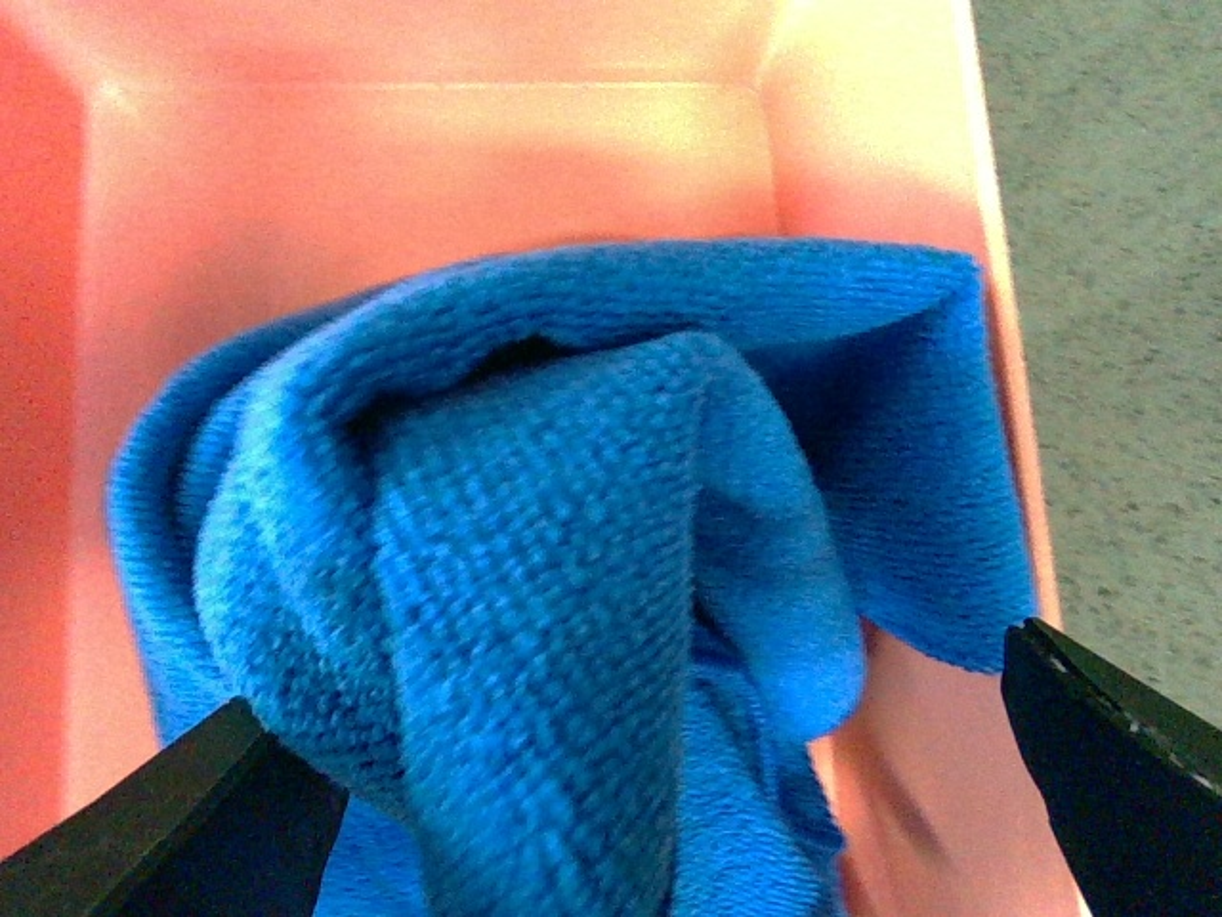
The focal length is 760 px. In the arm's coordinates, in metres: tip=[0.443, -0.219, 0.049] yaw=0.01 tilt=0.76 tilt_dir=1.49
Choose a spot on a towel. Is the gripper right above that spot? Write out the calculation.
Towel: at (573, 574)
Going straight down, the gripper lands at: (596, 642)
Gap right in the image: about -0.014 m
Gap up in the image: about 0.004 m
Image right, in the arm's axes = (cos(yaw), sin(yaw)) = (cos(0.01), sin(0.01)) = (1.000, 0.010)
Image up, in the arm's axes = (-sin(yaw), cos(yaw)) = (-0.010, 1.000)
Move = gap right * image right + gap up * image up = -0.014 * (1.000, 0.010) + 0.004 * (-0.010, 1.000) = (-0.014, 0.004) m
Goal = tip + move = (0.443, -0.219) + (-0.014, 0.004) = (0.429, -0.215) m
Distance to move = sqrt((-0.014)^2 + 0.004^2) = 0.015 m
Lined up (within 0.02 m)? 0.015 < 0.02, so yes
